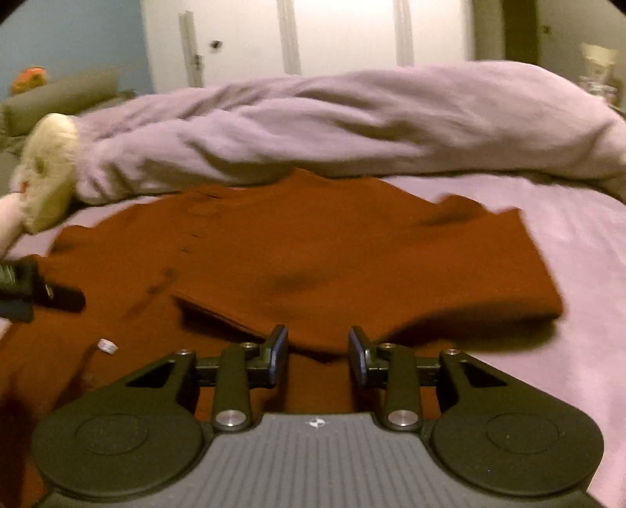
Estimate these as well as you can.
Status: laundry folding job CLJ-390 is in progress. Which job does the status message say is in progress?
CLJ-390
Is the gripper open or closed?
Open
Can you tell how far the bunched lilac duvet at [352, 128] is from the camera in cm?
approximately 40.1cm
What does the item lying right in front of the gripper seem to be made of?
Soft knitted or woven fabric
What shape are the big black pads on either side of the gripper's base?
They are rounded, almost circular.
Which is closer to where the photo was taken from, the spot at [557, 170] or the spot at [481, 277]?
the spot at [481, 277]
